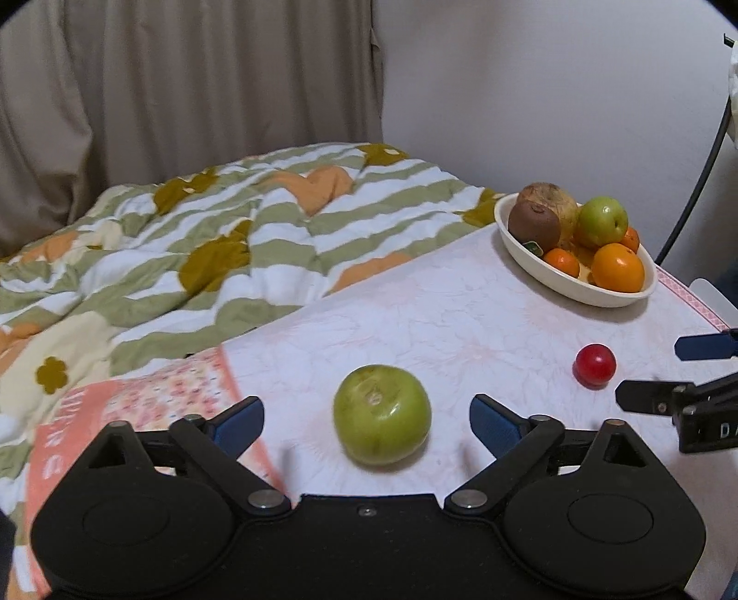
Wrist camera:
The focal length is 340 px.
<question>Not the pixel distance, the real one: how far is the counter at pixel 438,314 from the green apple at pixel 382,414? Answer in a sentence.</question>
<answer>The direct distance between the counter at pixel 438,314 and the green apple at pixel 382,414 works out to 12.9 cm.</answer>
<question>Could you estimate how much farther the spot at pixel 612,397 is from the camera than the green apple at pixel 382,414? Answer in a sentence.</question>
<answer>The range offset of the spot at pixel 612,397 beyond the green apple at pixel 382,414 is 5.0 cm.</answer>
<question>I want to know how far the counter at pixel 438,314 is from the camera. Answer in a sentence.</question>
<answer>The distance from the camera to the counter at pixel 438,314 comes out to 26.6 cm.</answer>
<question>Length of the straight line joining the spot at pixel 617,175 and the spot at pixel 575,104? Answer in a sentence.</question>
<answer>The spot at pixel 617,175 and the spot at pixel 575,104 sit about 20.9 cm from each other.</answer>
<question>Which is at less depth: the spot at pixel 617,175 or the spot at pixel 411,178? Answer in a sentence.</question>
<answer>Of the spot at pixel 617,175 and the spot at pixel 411,178, the camera is closer to the spot at pixel 617,175.</answer>
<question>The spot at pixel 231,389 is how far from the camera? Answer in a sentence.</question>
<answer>In this image, the depth of the spot at pixel 231,389 is roughly 21.3 cm.</answer>
